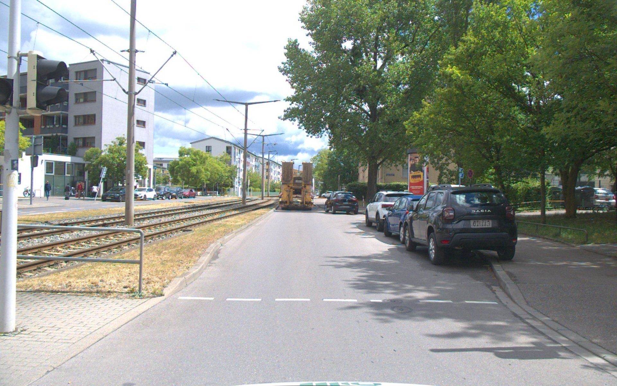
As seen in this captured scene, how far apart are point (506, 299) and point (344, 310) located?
2654 millimetres

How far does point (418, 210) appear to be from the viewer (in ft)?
44.3

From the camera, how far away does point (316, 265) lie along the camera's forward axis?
1084 cm

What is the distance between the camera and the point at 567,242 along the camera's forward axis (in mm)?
15268

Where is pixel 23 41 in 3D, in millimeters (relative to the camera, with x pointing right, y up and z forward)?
(-3081, 1497, 5509)

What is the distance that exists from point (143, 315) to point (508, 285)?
19.0 ft

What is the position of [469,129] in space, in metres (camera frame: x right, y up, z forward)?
(7.88, 2.92, 26.16)

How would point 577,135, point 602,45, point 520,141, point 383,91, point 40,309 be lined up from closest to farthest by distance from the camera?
point 40,309, point 602,45, point 577,135, point 520,141, point 383,91

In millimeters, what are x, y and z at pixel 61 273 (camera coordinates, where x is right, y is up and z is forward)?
(-4501, -1414, 9252)

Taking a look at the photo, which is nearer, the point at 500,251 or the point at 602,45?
the point at 602,45

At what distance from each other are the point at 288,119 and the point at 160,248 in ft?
107

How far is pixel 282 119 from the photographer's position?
44.5 metres

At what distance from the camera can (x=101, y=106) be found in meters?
66.1

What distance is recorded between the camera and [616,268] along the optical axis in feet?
32.5

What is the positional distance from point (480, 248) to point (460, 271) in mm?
1732

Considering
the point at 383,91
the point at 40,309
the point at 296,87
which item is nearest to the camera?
the point at 40,309

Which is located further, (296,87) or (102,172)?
(102,172)

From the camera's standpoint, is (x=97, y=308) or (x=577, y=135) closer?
(x=97, y=308)

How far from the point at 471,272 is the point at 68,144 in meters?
68.9

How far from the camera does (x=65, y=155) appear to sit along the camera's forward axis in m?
67.6

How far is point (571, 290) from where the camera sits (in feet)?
26.2

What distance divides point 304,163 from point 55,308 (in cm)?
3191

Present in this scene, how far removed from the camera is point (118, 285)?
792 cm
